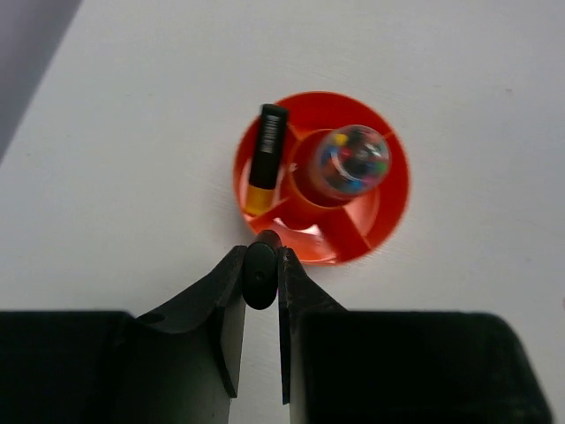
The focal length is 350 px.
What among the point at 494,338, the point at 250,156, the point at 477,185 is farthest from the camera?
the point at 477,185

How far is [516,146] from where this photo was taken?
0.401 meters

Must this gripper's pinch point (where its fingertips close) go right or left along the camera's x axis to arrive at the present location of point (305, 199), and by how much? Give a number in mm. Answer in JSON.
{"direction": "right", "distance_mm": 27}

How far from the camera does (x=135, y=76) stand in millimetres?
387

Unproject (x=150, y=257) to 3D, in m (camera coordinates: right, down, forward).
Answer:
(-0.131, 0.044, 0.362)

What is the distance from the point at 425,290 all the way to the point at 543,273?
0.138 meters

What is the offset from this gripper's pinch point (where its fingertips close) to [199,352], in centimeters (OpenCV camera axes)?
(-0.7, 0.6, -9.1)

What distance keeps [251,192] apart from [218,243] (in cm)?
8.7

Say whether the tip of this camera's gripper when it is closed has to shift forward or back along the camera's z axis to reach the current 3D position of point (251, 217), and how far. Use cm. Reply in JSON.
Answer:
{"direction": "forward", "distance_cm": 15.2}

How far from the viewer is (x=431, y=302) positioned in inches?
14.67

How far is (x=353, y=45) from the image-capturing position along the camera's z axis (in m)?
0.407

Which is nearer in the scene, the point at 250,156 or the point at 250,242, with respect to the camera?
the point at 250,156

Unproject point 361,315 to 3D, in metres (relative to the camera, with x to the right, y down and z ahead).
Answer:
(0.009, 0.010, 0.034)

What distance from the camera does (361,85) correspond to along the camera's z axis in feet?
1.315

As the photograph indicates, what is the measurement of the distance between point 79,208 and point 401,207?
1.058 feet

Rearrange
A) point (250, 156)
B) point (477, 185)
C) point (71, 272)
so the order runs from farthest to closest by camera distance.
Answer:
1. point (477, 185)
2. point (71, 272)
3. point (250, 156)

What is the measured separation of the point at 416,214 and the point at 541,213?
0.149 m

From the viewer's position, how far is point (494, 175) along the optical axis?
395 mm

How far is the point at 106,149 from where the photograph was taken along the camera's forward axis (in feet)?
1.228

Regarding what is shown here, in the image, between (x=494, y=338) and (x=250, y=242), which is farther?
(x=250, y=242)

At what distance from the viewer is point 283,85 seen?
39.5 centimetres

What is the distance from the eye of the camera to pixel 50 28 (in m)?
0.391

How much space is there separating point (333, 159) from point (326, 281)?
181mm

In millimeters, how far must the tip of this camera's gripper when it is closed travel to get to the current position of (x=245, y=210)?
166

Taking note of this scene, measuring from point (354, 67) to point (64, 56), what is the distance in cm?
33.1

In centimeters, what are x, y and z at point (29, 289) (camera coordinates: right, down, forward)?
(-25.3, 7.6, 35.1)

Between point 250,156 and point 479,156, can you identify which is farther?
point 479,156
